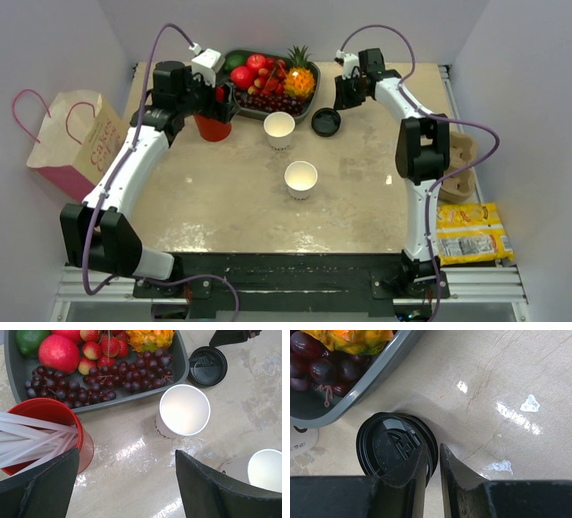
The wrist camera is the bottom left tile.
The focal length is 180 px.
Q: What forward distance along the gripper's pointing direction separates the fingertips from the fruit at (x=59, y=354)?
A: about 24.7 cm
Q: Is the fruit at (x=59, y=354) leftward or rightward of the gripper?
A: left
